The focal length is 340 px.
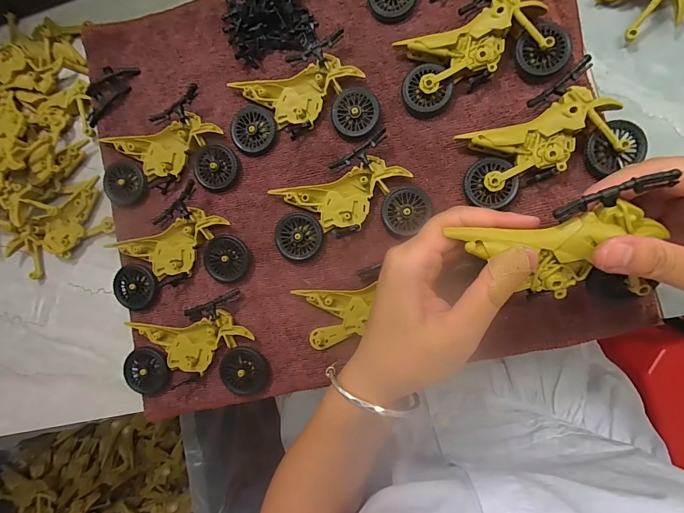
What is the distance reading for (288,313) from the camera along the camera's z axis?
0.891 ft

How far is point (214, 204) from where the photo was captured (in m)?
0.280

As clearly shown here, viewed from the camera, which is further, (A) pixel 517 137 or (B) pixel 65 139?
(B) pixel 65 139

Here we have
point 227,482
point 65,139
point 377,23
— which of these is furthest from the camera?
point 227,482

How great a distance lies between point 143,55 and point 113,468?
602 mm

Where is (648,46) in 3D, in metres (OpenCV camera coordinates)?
(0.223, -0.153, 0.249)

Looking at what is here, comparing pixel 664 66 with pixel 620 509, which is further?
pixel 664 66

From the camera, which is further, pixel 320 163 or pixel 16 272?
pixel 16 272

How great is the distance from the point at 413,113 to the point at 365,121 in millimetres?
37

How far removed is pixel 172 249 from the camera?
278mm

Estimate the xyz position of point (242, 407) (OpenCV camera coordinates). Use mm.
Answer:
(-141, 213, 480)

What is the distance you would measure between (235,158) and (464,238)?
19.4 cm

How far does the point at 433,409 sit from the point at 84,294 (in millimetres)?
326

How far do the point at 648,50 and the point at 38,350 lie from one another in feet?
1.804

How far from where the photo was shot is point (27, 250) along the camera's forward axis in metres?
0.299

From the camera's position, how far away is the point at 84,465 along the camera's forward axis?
1.702 feet

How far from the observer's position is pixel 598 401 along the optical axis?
0.330 m

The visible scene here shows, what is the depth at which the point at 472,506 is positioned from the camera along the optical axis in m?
0.179

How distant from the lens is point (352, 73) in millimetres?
261

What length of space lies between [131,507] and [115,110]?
24.84 inches

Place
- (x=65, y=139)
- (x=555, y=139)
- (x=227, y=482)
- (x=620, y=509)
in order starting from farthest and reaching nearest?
(x=227, y=482)
(x=65, y=139)
(x=555, y=139)
(x=620, y=509)

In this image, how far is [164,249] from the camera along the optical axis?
27.9 cm

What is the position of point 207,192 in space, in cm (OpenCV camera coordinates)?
(-11.1, -5.3, 28.1)
